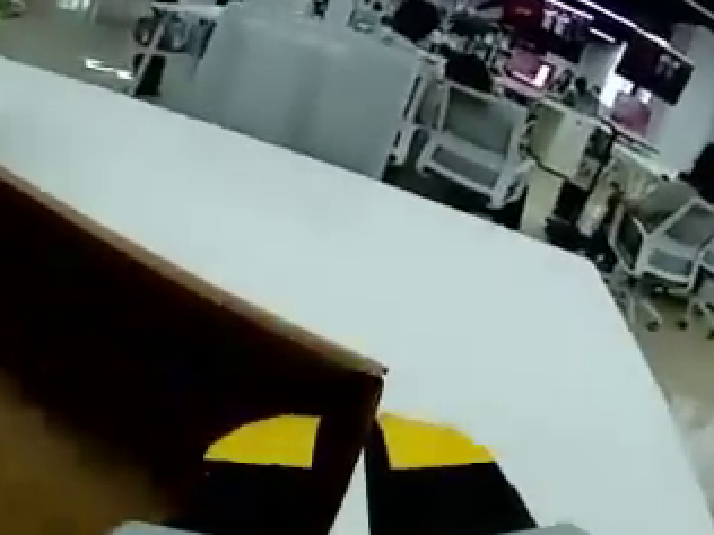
Operator: If you stretched a string from the spot at pixel (683, 269) straight to the spot at pixel (493, 100), how long would it be? I need it in metres. Digits only.
Robot: 1.47
Operator: The spot at pixel (360, 274) and the spot at pixel (407, 165): which of them is farther from the lens?
Robot: spot at pixel (407, 165)
Operator: Compute the depth of the spot at pixel (532, 463) in camera coordinates. I need it in metres. Digits only.
Robot: 0.41
Operator: So how far is the spot at pixel (532, 463) from the spot at pixel (407, 165)? I need it in metres. Digits only.
Robot: 2.18
